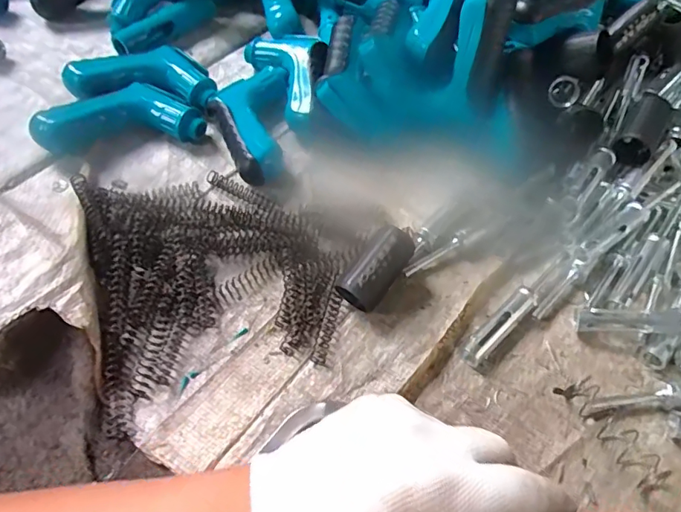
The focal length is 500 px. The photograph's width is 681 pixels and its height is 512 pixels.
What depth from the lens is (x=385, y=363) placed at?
361 mm

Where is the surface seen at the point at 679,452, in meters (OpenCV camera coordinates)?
(0.230, 0.133, 0.340)

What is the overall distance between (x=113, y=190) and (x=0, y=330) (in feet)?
0.45

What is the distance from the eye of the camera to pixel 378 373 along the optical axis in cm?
35.7

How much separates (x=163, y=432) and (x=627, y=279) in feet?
1.19

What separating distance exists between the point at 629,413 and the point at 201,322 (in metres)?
0.31

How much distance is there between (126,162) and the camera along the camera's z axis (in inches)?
18.38

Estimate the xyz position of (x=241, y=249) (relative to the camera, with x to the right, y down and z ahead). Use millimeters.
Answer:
(-81, -5, 410)

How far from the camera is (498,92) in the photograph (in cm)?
44.1

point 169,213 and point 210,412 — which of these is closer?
point 210,412

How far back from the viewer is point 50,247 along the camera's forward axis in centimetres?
36.4

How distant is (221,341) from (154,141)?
22.4 cm

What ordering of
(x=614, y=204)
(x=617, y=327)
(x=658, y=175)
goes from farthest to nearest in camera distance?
(x=658, y=175), (x=614, y=204), (x=617, y=327)

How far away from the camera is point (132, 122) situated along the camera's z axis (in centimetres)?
47.2

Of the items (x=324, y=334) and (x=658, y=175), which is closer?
(x=324, y=334)

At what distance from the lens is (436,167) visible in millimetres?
456

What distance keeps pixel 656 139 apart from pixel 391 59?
240mm

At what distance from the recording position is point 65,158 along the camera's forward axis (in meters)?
0.47

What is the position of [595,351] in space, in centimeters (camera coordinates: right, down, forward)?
(19.3, 7.2, 37.9)

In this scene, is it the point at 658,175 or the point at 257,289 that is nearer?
the point at 257,289

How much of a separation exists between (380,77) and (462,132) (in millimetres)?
92

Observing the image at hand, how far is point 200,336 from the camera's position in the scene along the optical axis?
1.218 ft

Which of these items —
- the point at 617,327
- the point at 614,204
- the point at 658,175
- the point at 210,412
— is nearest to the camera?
the point at 210,412
